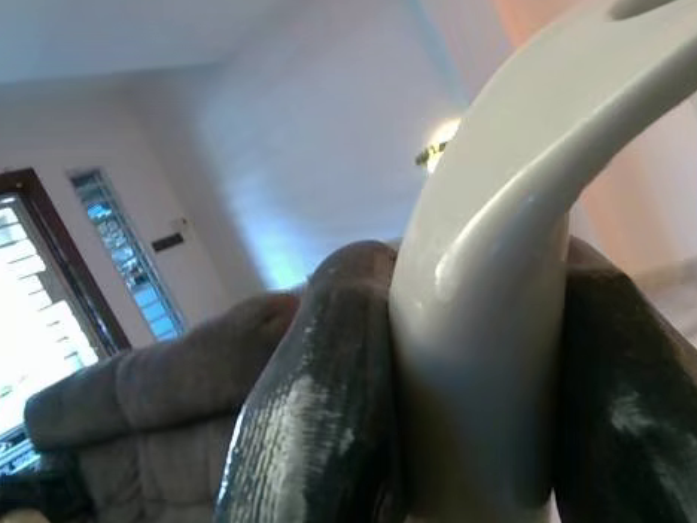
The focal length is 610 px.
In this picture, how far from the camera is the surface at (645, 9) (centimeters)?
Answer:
6.8 centimeters
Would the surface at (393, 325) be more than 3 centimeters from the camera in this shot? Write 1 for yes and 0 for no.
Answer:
1
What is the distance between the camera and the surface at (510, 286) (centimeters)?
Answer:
5.8 centimeters
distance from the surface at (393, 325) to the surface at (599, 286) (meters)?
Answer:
0.024 meters
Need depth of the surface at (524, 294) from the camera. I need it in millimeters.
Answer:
59 millimeters
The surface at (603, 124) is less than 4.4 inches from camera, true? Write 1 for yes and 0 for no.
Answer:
1
